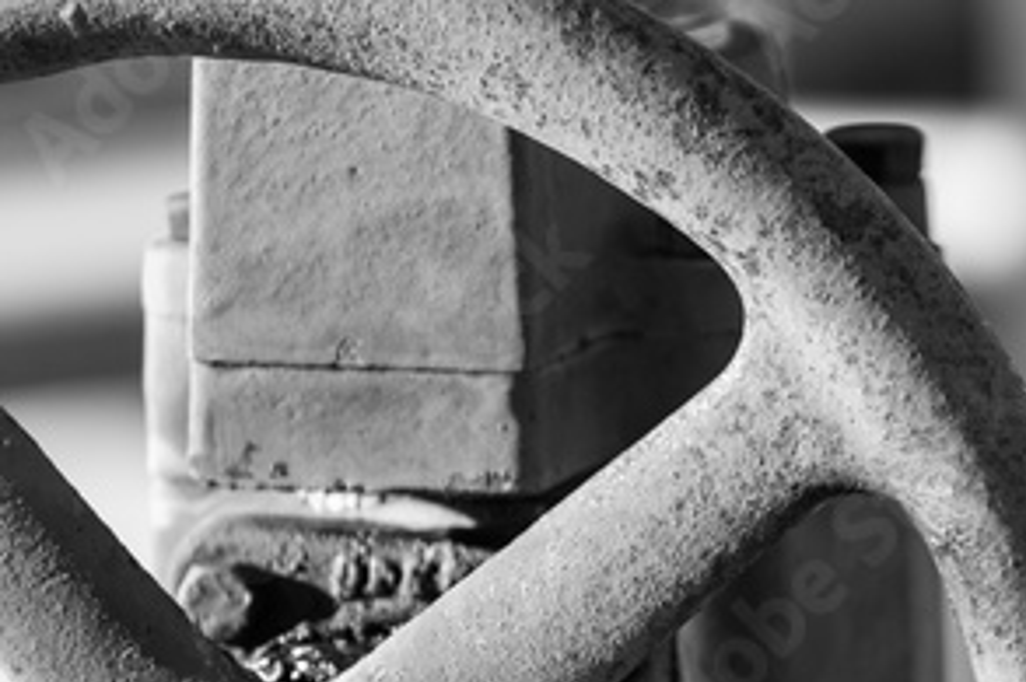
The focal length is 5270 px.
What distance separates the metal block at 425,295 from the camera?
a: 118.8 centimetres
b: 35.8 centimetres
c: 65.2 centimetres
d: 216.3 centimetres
a
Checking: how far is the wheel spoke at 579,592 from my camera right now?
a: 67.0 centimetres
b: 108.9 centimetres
b
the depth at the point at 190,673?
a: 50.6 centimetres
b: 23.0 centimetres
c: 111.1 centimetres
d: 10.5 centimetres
c
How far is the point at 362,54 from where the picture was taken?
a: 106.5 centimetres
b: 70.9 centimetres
a
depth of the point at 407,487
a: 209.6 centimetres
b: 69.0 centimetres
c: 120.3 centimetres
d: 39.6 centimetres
c
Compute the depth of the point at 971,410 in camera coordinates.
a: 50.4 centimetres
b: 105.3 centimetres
b
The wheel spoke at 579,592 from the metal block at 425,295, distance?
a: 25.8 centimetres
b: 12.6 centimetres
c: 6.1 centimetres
b
